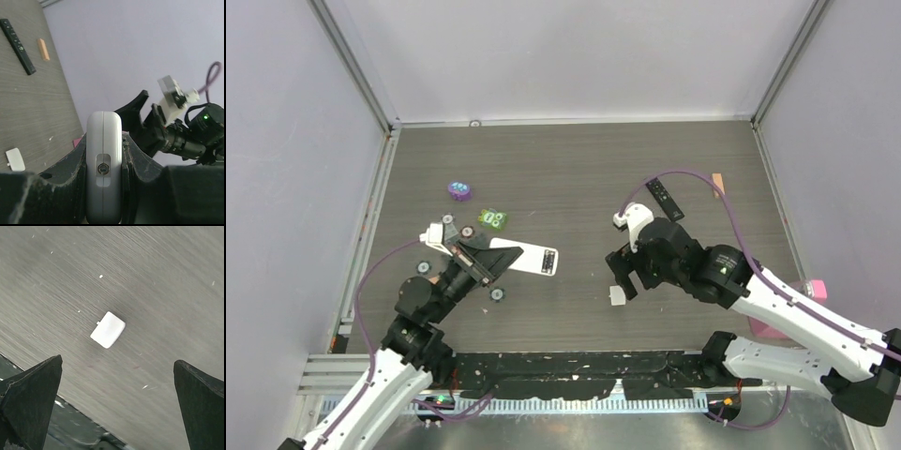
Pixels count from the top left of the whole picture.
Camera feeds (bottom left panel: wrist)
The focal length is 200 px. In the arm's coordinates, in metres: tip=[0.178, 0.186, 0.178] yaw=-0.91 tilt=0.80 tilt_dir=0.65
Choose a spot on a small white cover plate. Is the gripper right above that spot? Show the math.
Small white cover plate: at (108, 329)
Where the gripper would land: (116, 340)
Error right in the image ≈ -0.013 m
Error up in the image ≈ 0.018 m
Image right, in the arm's axes = (cos(yaw), sin(yaw)) = (cos(-0.91), sin(-0.91)) = (0.614, -0.790)
Image up, in the arm's axes = (-sin(yaw), cos(yaw)) = (0.790, 0.614)
Move = error right * image right + error up * image up = -0.013 * (0.614, -0.790) + 0.018 * (0.790, 0.614) = (0.006, 0.021) m
Goal = tip + move = (0.178, 0.186) + (0.006, 0.021) = (0.184, 0.207) m
Distance to move = sqrt(0.006^2 + 0.021^2) = 0.022 m
Lined up (within 0.02 m)? 0.022 >= 0.02, so no
